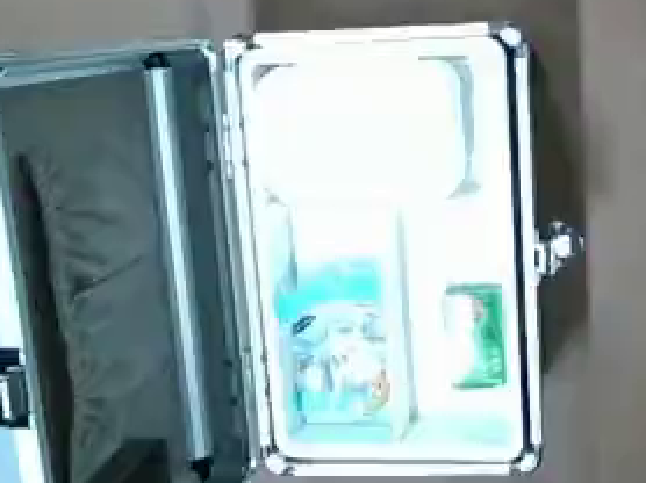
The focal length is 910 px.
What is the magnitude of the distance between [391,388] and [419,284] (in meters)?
0.065

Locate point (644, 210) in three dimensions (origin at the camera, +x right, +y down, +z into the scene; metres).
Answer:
(0.209, -0.020, 0.566)

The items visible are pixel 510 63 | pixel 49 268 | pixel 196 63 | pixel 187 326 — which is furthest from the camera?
pixel 187 326

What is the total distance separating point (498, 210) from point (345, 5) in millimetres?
186

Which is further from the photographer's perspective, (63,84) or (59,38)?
(59,38)

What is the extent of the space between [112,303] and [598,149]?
1.006 feet

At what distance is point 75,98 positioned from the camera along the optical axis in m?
0.433

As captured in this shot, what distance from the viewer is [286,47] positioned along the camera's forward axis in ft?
1.586

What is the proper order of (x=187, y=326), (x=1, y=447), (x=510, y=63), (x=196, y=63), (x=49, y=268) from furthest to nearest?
(x=187, y=326)
(x=196, y=63)
(x=510, y=63)
(x=49, y=268)
(x=1, y=447)

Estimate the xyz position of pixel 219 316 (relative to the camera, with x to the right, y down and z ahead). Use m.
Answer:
(-0.055, 0.041, 0.523)

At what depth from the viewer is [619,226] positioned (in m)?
0.572

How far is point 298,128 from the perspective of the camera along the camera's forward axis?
491 mm

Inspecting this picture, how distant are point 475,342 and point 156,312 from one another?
173mm

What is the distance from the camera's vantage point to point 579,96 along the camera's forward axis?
1.828 ft

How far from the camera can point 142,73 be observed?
48.1 centimetres

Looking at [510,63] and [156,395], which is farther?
[156,395]

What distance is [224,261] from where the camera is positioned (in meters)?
0.517

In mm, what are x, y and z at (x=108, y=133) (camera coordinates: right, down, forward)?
(-101, -53, 456)

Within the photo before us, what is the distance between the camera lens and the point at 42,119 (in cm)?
41.4

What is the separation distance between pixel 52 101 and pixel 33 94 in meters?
0.012

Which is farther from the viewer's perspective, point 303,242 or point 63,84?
point 303,242

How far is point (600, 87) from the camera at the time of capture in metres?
0.552
